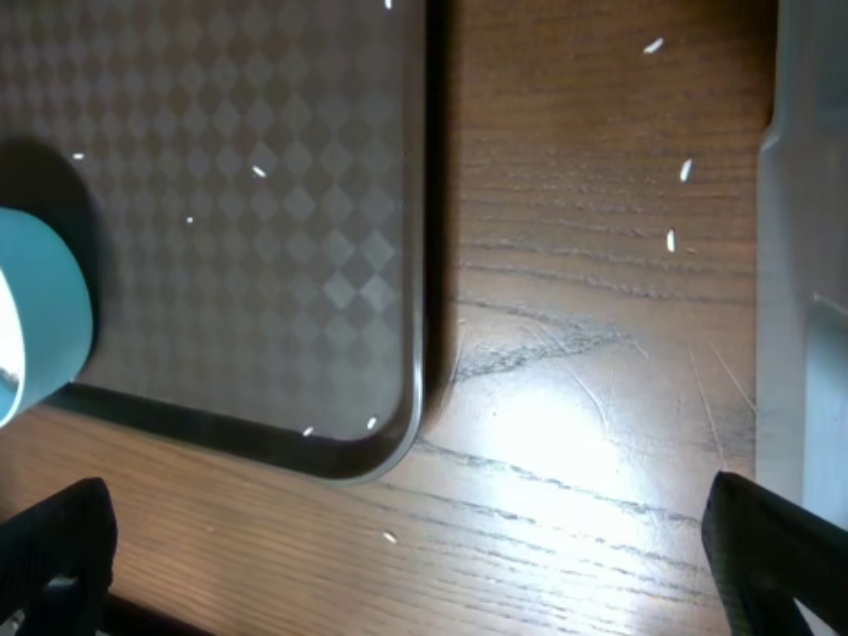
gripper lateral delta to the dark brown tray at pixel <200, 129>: 9 cm to the left.
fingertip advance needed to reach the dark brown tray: 19 cm.
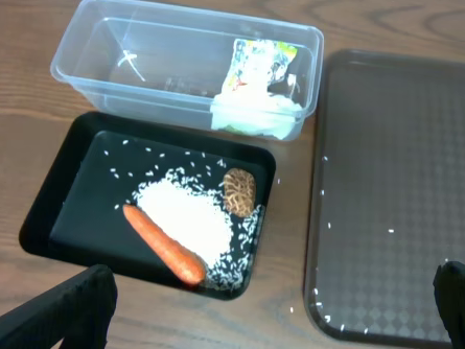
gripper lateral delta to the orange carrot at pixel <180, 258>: 11 cm to the left.
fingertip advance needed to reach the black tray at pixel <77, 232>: 27 cm.
